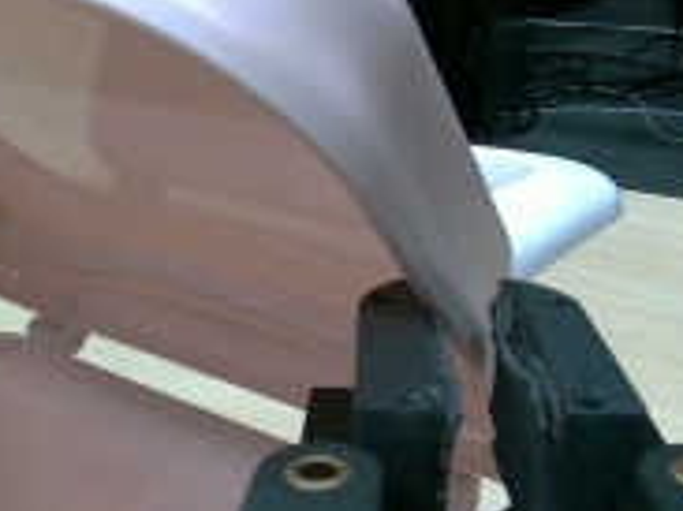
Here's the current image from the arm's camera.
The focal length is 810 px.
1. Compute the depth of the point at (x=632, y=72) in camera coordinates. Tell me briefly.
It's roughly 208.9 centimeters from the lens.
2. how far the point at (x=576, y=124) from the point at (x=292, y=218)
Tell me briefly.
Around 186.0 centimeters, point to point.
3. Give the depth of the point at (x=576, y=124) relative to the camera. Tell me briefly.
191.9 centimeters, roughly.
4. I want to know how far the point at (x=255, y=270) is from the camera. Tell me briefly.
It's roughly 19.7 centimeters from the lens.
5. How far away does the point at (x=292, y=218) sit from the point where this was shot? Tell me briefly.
The camera is 17.6 centimeters from the point at (x=292, y=218).
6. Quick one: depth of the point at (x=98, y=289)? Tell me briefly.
Somewhere near 24.5 centimeters.
